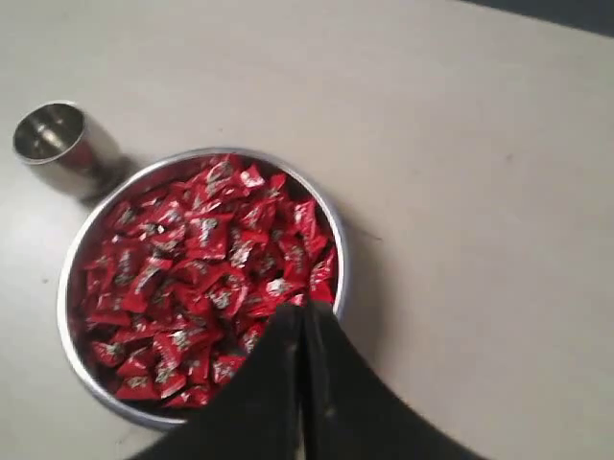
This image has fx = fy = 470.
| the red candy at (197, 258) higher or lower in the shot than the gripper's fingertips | Higher |
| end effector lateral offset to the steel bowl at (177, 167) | Left by 11.1 cm |
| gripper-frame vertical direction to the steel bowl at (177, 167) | Down |
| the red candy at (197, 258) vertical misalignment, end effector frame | Down by 10.2 cm |
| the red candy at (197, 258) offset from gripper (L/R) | Left by 8.6 cm |
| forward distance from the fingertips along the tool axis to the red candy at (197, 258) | 25.0 cm |
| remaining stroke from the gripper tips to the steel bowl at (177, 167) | 31.4 cm |
